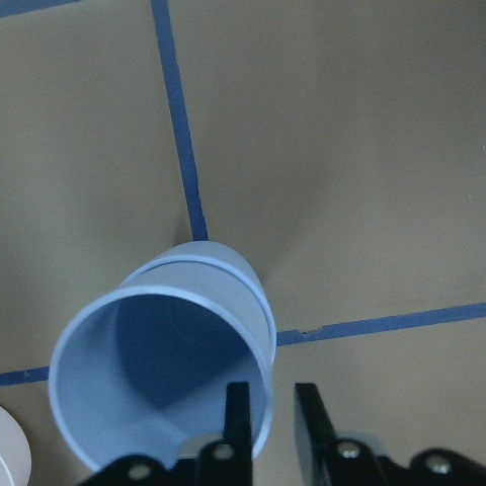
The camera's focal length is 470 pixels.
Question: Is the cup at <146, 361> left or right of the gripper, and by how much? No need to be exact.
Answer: 2 inches left

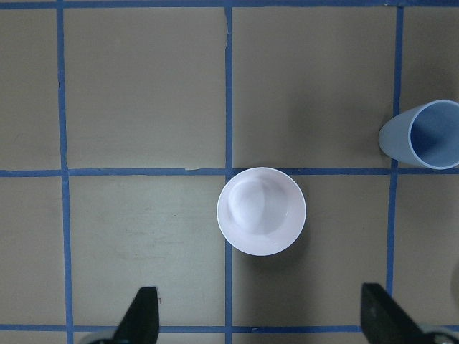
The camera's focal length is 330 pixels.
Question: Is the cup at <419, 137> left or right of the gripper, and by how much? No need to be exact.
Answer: 10 inches right

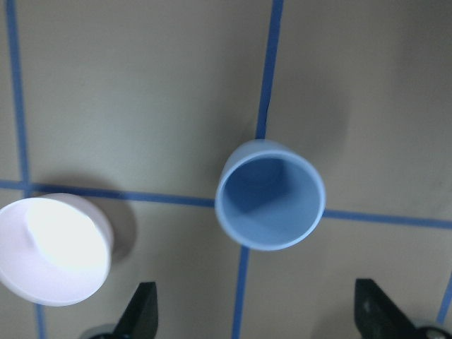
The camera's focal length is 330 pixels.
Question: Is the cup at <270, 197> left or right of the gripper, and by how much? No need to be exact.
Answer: 1 inch right

